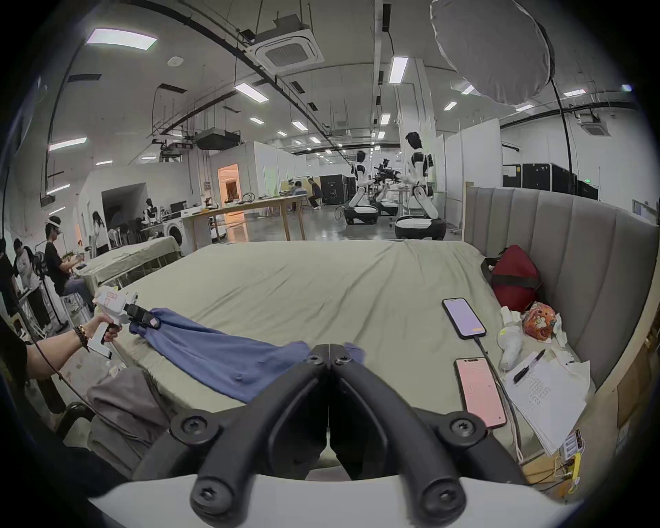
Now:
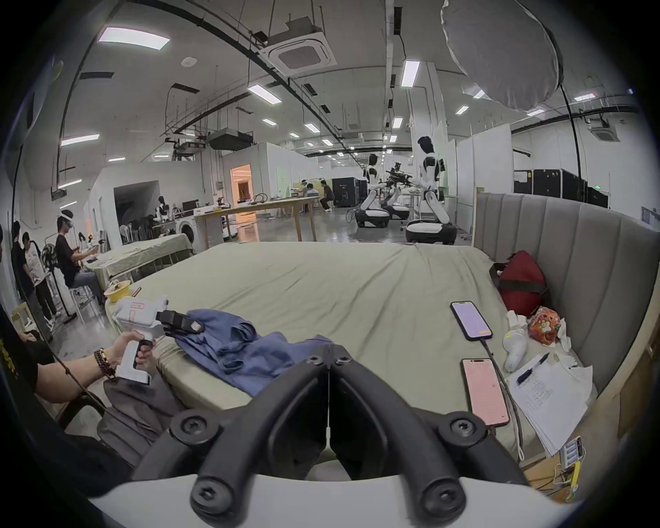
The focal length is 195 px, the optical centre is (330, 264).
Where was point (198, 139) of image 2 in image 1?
[185, 139]
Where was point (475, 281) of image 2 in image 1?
[466, 277]
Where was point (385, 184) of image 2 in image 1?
[373, 181]
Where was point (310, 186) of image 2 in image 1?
[299, 184]
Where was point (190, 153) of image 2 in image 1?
[178, 154]
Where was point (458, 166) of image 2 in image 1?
[446, 161]
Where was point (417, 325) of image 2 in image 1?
[408, 324]
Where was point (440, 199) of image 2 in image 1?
[429, 194]
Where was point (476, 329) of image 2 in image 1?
[469, 327]
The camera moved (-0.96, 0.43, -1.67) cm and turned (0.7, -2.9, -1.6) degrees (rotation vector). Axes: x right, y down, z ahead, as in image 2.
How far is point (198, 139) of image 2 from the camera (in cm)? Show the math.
Same point in image 1: (185, 139)
Lens distortion: too large to triangulate
Depth by eye: about 529.1 cm
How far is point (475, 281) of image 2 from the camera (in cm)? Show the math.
Same point in image 1: (466, 277)
Lens distortion: too large to triangulate
Depth by eye: about 61.0 cm
